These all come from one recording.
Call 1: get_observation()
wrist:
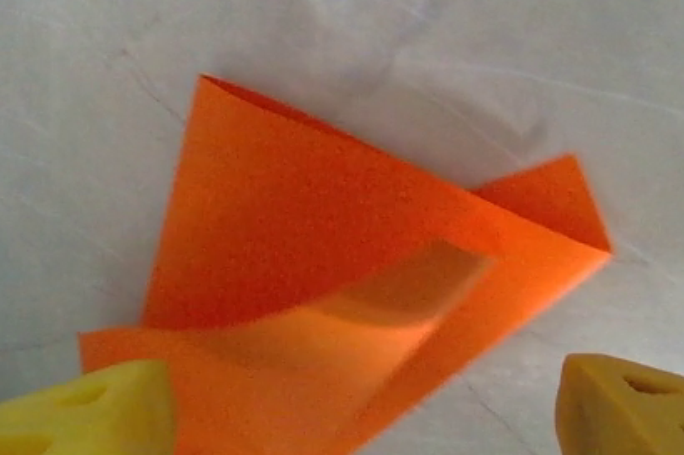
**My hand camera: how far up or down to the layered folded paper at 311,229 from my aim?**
Up by 0.3 cm

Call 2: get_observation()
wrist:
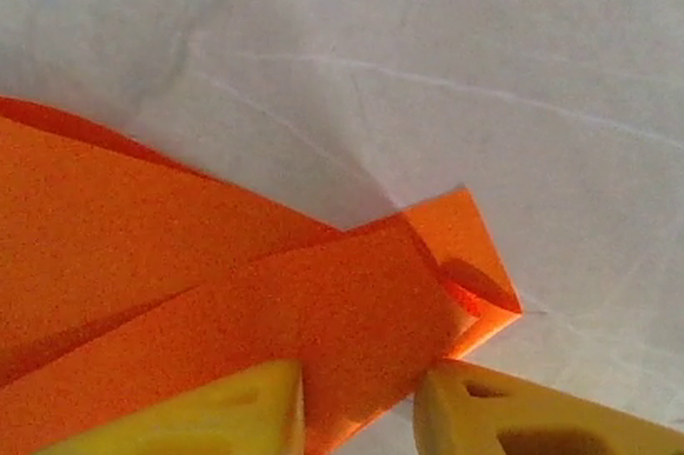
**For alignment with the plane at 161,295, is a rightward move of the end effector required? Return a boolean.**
False

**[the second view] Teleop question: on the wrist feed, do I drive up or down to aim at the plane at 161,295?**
Up

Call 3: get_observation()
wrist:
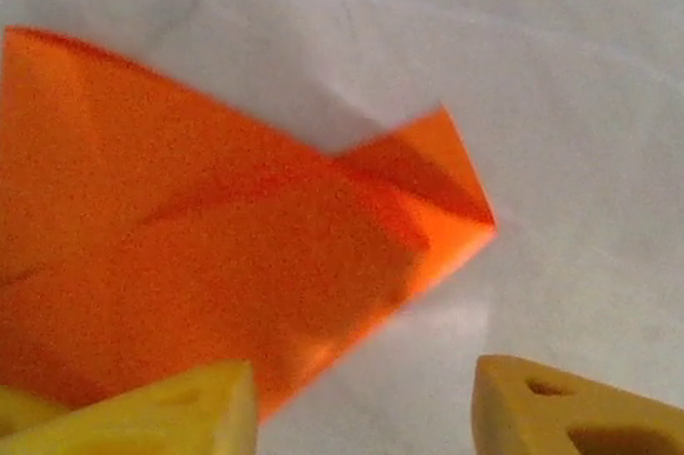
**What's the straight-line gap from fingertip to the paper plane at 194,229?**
3.6 cm

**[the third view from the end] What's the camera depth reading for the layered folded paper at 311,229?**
12.6 cm

